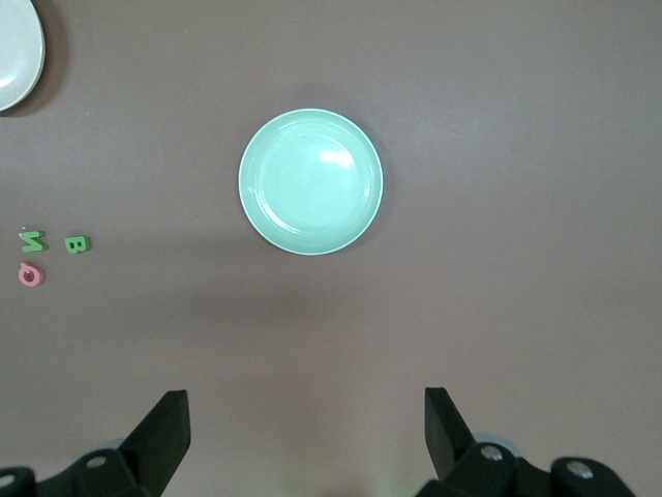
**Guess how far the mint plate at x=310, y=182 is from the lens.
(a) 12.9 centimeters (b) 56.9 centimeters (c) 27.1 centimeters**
(b) 56.9 centimeters

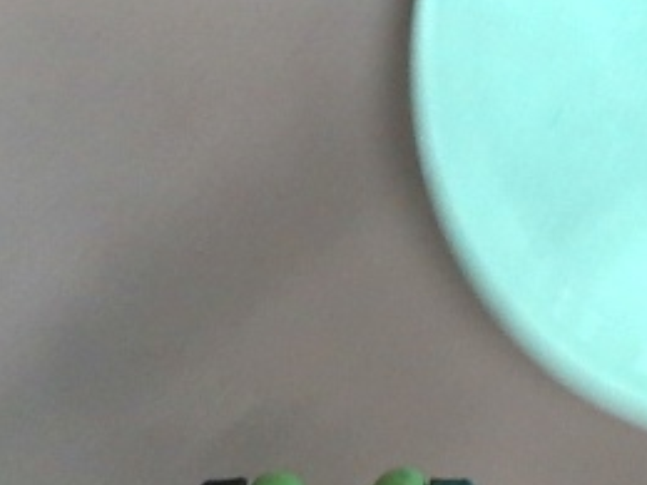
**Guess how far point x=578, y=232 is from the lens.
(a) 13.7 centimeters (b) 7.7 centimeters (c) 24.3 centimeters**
(c) 24.3 centimeters

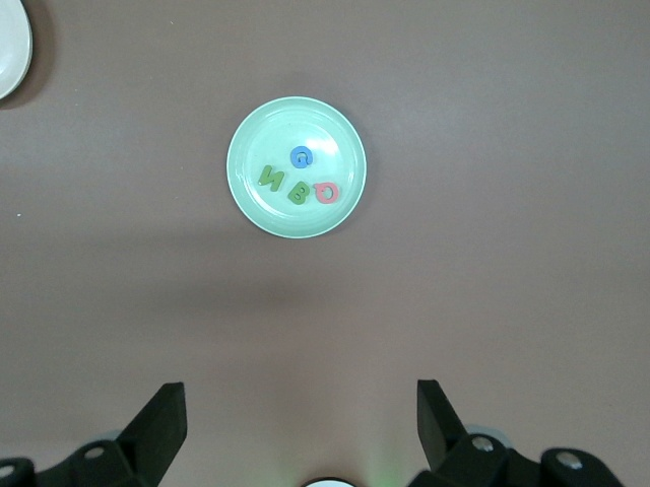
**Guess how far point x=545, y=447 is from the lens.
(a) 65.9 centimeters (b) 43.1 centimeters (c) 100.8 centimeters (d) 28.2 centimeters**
(a) 65.9 centimeters

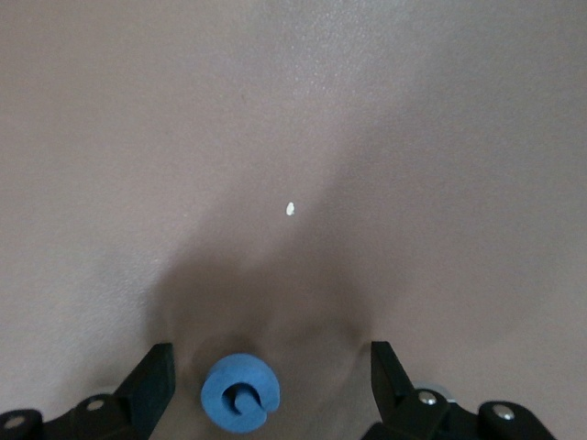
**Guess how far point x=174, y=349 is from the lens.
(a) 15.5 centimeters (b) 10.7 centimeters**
(a) 15.5 centimeters

